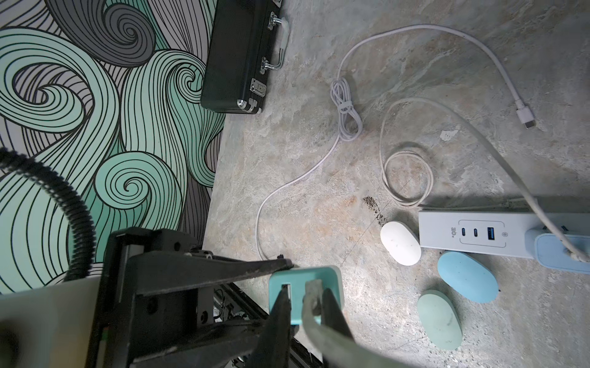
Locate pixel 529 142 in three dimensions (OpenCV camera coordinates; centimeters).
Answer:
(26.2, -4.2, 23.6)

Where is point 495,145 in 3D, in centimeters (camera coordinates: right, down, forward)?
(23.8, -4.1, 25.3)

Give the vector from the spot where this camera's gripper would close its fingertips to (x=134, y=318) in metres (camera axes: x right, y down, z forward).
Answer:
(-0.080, 0.011, 0.004)

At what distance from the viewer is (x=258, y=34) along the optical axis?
453 mm

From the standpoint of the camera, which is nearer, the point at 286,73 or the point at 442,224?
the point at 442,224

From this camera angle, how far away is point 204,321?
14.0 cm

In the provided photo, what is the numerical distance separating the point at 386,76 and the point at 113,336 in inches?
15.81

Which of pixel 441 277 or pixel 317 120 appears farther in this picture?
pixel 317 120

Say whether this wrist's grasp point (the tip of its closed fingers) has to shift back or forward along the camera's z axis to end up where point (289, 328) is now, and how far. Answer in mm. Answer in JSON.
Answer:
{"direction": "back", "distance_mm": 19}

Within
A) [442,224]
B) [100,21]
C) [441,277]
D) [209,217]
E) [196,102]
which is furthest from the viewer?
[209,217]

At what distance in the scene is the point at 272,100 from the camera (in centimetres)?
49.2

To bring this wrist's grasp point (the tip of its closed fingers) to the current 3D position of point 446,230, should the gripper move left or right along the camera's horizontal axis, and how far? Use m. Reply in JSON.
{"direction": "right", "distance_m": 0.176}

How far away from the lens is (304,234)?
41.0 cm

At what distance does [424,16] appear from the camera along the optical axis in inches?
12.19

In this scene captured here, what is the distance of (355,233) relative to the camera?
13.65 inches

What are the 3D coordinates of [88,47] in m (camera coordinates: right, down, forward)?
(-0.415, -0.247, 0.406)

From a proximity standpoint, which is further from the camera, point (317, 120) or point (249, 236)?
point (249, 236)

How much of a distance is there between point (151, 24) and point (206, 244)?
0.533 metres

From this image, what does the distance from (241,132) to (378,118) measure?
0.359 meters

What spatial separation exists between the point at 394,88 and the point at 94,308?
390 millimetres

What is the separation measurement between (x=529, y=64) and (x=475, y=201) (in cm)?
16.0

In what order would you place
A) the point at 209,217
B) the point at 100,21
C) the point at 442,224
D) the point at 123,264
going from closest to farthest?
1. the point at 123,264
2. the point at 442,224
3. the point at 100,21
4. the point at 209,217

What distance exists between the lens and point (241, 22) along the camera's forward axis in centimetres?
47.5

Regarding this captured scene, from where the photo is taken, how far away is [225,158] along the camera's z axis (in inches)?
23.39

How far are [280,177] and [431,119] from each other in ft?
0.954

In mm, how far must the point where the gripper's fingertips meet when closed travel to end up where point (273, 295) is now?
21

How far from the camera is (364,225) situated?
0.339m
